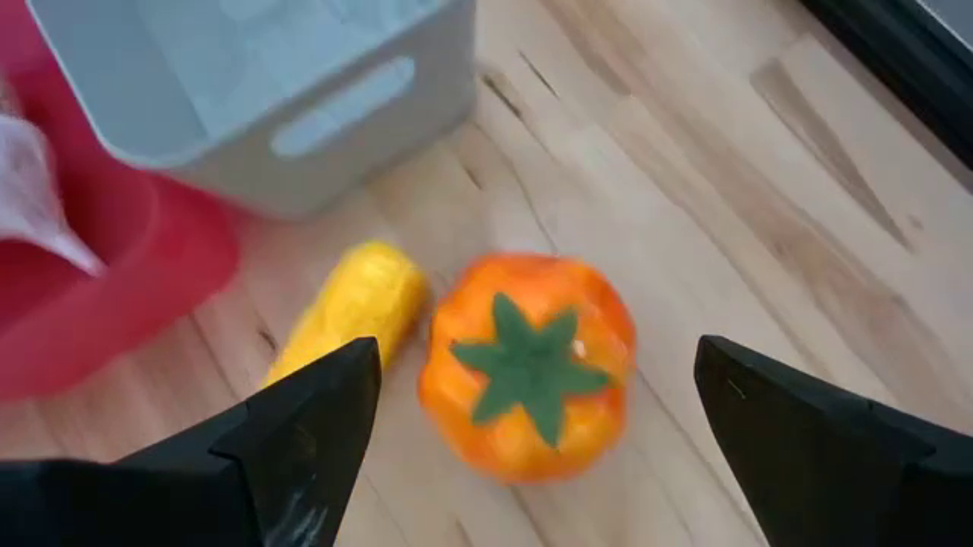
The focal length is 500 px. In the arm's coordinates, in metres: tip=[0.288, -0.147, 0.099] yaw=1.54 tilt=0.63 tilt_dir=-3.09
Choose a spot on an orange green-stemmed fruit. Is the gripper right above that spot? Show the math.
Orange green-stemmed fruit: at (529, 365)
Spot straight below the gripper: (535, 375)
Offset right in the image ≈ -0.001 m
Offset up in the image ≈ 0.003 m
Image right, in the arm's axes = (cos(yaw), sin(yaw)) = (cos(1.54), sin(1.54)) = (0.031, 1.000)
Image up, in the arm's axes = (-sin(yaw), cos(yaw)) = (-1.000, 0.031)
Move = offset right * image right + offset up * image up = -0.001 * (0.031, 1.000) + 0.003 * (-1.000, 0.031) = (-0.003, -0.001) m
Target = tip + move = (0.288, -0.147) + (-0.003, -0.001) = (0.285, -0.148) m
Distance to move = sqrt((-0.003)^2 + (-0.001)^2) = 0.003 m
Lined up (within 0.02 m)? 0.003 < 0.02, so yes
